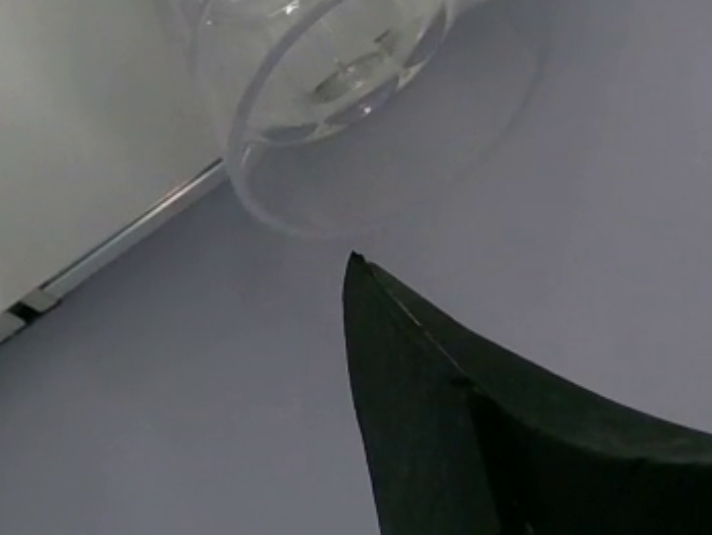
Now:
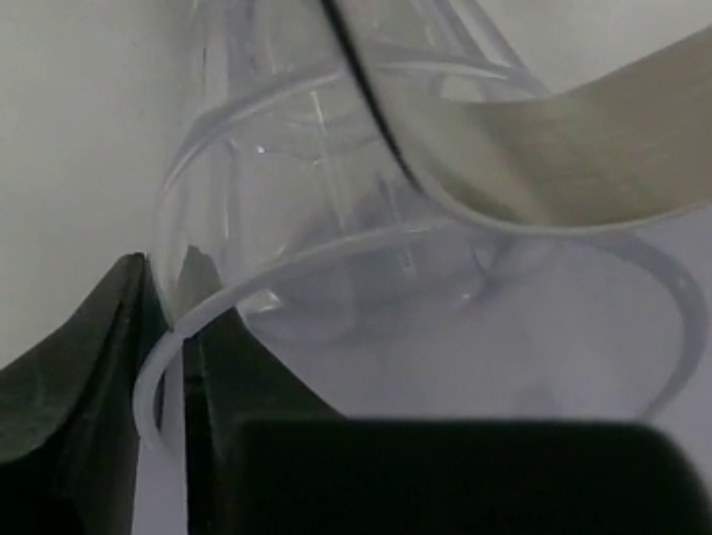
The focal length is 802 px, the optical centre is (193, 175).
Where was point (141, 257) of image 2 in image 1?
moved
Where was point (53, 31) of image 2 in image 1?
out of view
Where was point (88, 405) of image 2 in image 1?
on the gripper
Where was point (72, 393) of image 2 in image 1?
on the gripper
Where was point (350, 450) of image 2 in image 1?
on the gripper
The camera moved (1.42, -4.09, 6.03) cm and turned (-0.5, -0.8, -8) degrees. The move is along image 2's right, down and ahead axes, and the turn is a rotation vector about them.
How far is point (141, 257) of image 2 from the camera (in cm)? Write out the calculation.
In image 1: it moved, so can't triangulate
Depth: about 15.2 cm
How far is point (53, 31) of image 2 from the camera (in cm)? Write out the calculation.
In image 1: out of view, so can't triangulate
Depth: about 17.2 cm
